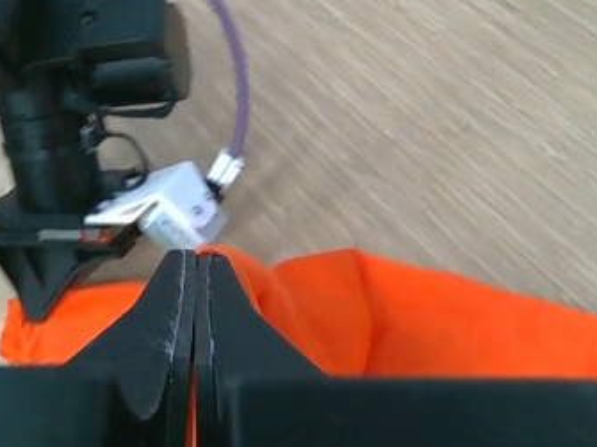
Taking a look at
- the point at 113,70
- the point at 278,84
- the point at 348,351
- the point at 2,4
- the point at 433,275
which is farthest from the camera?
the point at 278,84

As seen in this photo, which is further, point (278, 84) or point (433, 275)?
point (278, 84)

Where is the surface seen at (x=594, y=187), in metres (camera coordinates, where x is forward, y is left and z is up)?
(0.470, -0.187, 0.023)

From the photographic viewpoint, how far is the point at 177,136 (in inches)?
20.65

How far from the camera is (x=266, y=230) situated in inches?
19.31

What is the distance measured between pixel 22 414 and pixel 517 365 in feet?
1.37

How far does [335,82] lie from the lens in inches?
20.46

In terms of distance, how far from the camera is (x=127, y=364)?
8.5 cm

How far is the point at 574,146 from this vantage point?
480 millimetres

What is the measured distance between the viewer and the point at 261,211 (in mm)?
496

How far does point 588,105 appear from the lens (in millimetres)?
488

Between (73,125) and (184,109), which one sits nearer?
(73,125)

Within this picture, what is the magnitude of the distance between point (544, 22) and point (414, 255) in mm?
196

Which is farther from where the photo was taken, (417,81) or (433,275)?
(417,81)

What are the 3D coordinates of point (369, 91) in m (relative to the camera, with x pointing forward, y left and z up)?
(0.513, -0.051, 0.096)

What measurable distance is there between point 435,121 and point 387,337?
0.532ft

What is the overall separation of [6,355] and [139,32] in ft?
0.85

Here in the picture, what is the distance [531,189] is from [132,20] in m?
0.28

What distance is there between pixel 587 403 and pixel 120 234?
0.39m

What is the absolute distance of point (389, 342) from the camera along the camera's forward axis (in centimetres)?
42.5

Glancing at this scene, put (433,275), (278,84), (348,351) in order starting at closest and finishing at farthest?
(348,351) < (433,275) < (278,84)

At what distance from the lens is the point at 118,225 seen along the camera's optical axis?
40.4 cm

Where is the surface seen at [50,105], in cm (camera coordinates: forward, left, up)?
(37.4, 13.8, 6.6)
